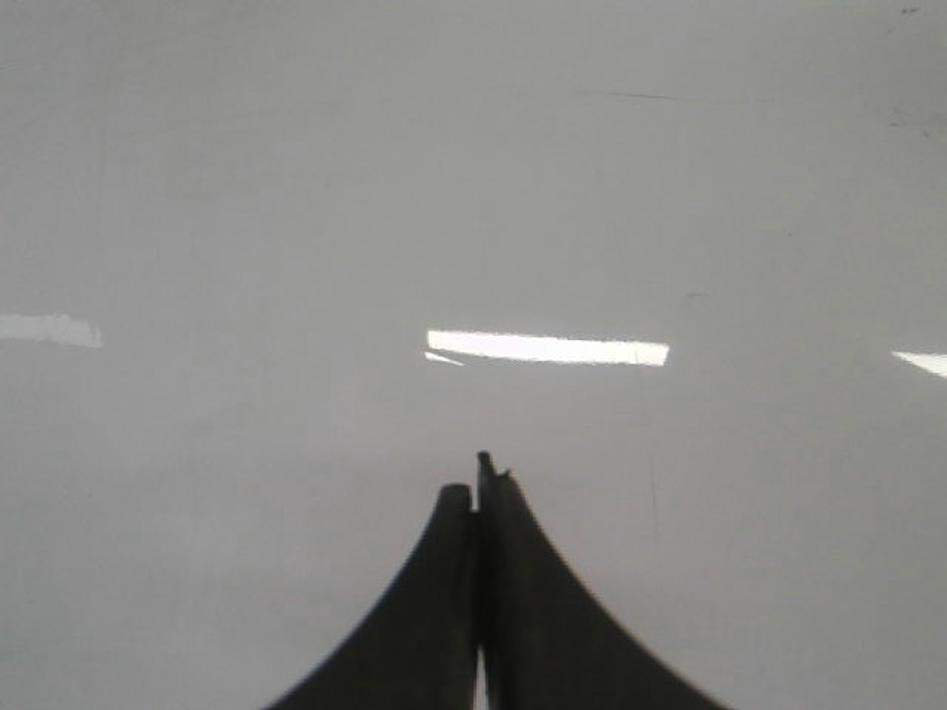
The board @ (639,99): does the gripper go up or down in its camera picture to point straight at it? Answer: up
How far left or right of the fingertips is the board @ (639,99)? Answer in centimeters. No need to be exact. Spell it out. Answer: eight centimetres to the right
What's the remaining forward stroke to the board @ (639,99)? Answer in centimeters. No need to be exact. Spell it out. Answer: twenty-seven centimetres
